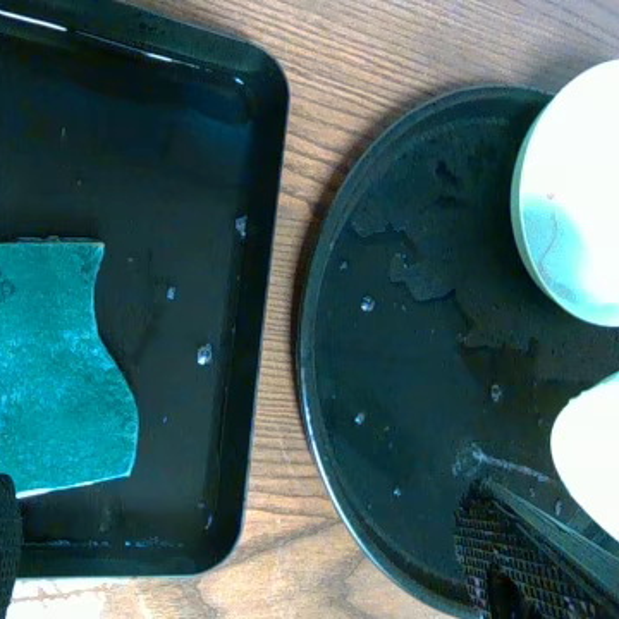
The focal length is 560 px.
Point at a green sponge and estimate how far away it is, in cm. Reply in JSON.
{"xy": [19, 284], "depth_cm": 27.4}
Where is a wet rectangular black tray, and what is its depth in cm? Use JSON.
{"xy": [76, 119], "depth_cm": 29.1}
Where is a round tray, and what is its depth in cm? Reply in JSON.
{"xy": [447, 360], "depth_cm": 36.8}
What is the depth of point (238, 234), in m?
0.321
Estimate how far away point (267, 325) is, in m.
0.329
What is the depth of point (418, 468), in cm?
35.6
